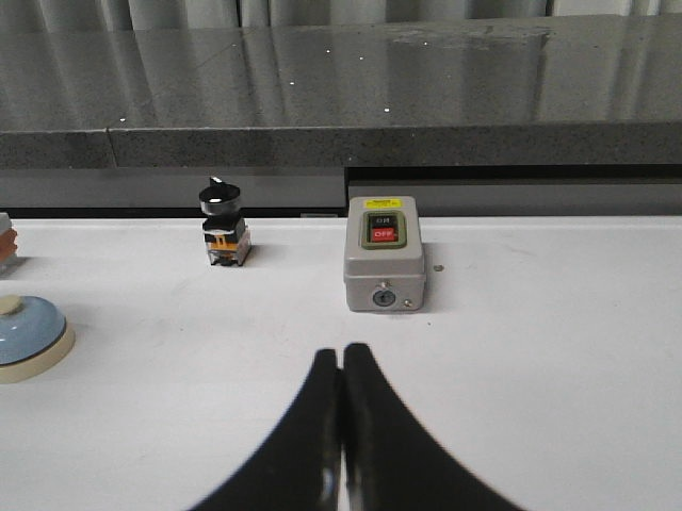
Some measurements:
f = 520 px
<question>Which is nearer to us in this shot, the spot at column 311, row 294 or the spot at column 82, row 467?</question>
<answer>spot at column 82, row 467</answer>
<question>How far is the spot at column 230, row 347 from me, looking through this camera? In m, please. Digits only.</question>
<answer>0.373</answer>
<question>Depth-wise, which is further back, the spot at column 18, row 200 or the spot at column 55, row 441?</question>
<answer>spot at column 18, row 200</answer>
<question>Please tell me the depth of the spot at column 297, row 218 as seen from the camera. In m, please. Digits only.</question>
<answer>0.535</answer>
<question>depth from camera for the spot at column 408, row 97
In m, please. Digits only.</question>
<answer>0.550</answer>
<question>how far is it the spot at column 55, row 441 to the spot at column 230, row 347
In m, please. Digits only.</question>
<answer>0.117</answer>
